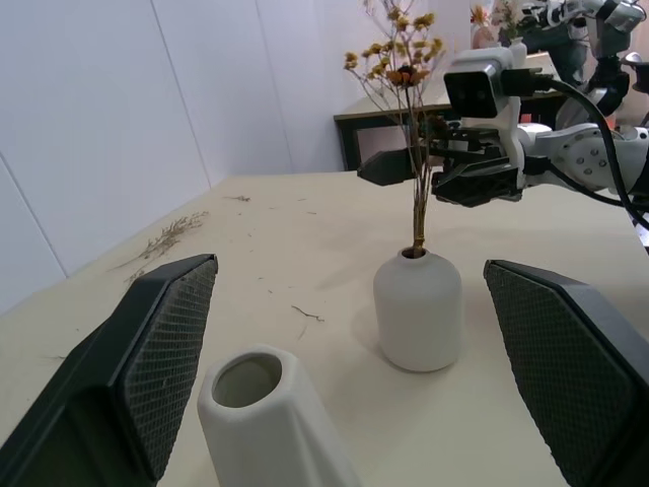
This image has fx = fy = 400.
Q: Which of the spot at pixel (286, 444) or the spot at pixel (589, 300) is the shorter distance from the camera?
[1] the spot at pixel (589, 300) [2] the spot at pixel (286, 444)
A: 1
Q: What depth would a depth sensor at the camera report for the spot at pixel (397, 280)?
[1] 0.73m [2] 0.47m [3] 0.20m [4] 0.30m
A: 4
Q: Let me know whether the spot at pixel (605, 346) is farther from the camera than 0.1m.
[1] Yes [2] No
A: 2
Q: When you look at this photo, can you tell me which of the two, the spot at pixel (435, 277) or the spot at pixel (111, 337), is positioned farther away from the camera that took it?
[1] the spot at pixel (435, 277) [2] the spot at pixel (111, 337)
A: 1
